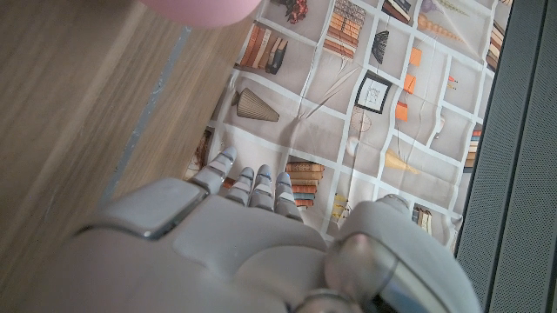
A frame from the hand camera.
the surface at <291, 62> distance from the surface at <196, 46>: 333 millimetres
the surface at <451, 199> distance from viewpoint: 657 millimetres
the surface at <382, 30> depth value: 638 millimetres
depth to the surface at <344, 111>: 597 millimetres
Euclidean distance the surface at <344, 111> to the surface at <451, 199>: 467 millimetres
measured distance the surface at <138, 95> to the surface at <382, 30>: 728 millimetres
